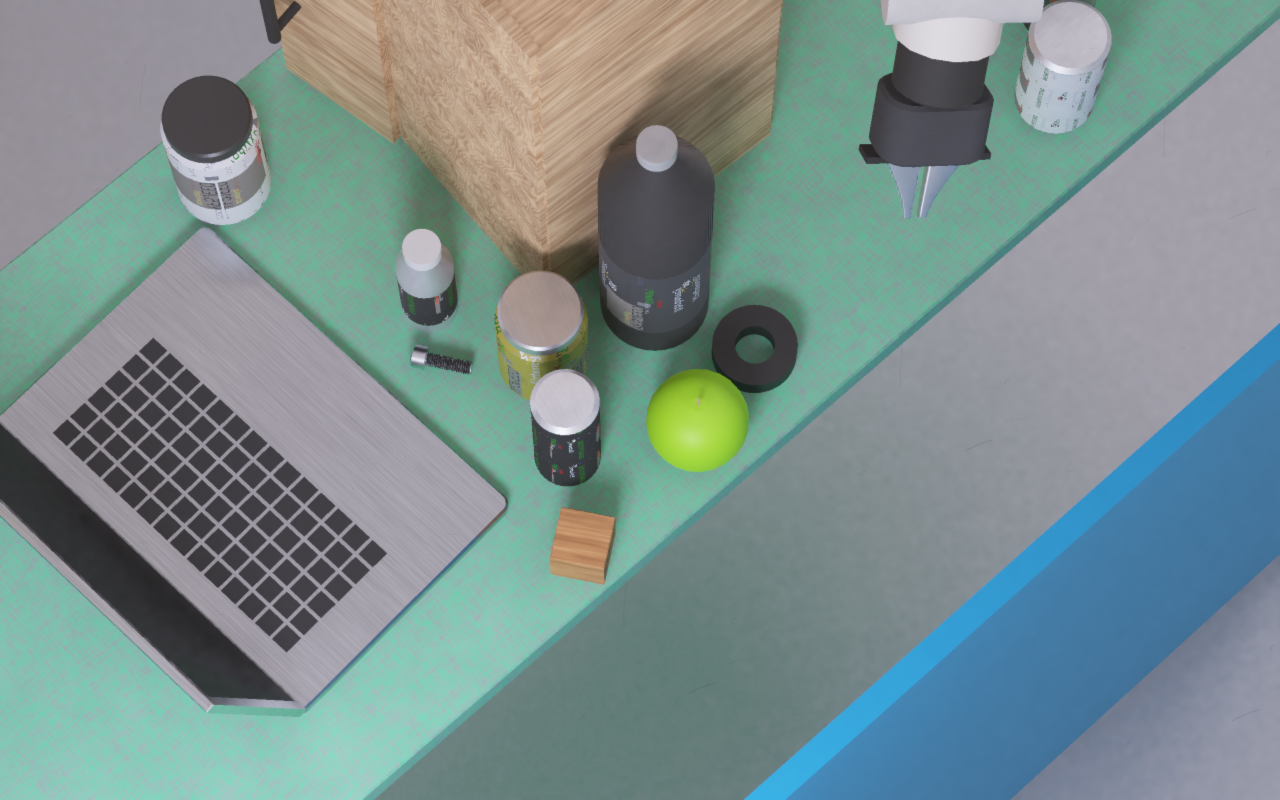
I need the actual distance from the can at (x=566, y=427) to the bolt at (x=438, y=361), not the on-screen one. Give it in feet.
roughly 0.6 feet
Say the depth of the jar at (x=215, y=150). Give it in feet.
roughly 9.2 feet
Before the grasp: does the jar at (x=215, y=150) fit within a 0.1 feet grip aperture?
no
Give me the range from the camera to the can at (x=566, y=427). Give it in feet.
roughly 9.0 feet
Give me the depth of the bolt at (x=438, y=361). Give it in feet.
roughly 9.4 feet
